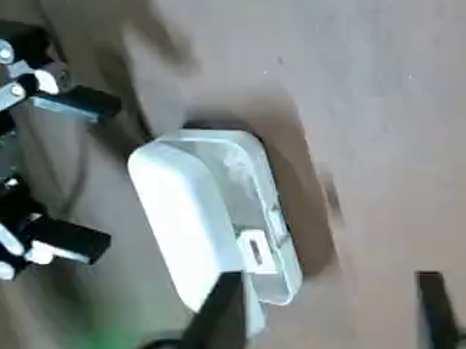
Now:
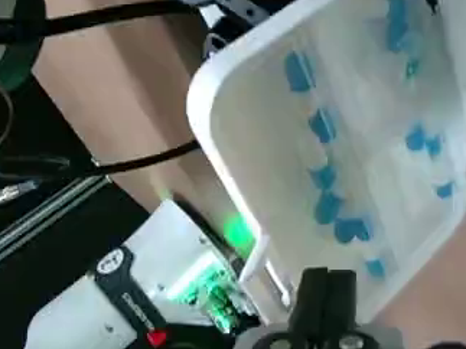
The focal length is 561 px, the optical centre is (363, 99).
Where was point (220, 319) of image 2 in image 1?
out of view
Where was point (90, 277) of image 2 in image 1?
out of view
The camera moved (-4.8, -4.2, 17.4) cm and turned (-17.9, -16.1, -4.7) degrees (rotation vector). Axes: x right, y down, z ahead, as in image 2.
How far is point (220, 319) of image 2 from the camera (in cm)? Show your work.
Same point in image 1: out of view, so can't triangulate
Depth by eye ≈ 76.5 cm
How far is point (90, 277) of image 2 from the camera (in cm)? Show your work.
Same point in image 1: out of view, so can't triangulate
Depth by eye ≈ 72.4 cm
